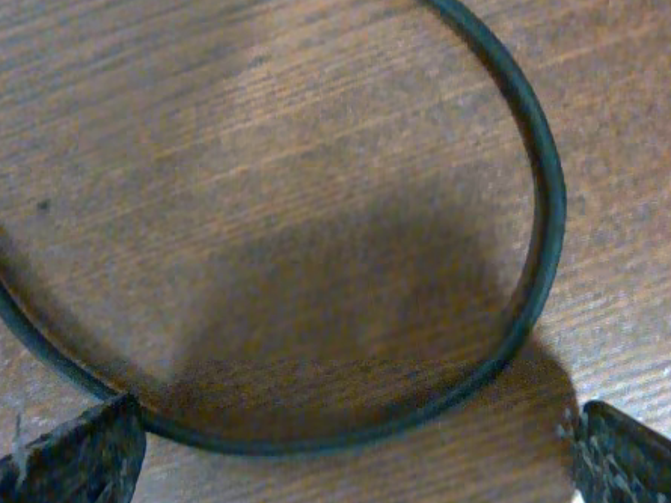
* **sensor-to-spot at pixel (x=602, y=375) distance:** 0.095 m
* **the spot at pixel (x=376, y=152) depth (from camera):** 0.105 m
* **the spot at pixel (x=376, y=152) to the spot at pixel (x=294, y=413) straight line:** 0.057 m
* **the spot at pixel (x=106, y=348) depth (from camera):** 0.108 m
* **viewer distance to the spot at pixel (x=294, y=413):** 0.102 m
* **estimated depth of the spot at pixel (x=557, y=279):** 0.098 m
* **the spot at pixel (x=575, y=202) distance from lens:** 0.099 m
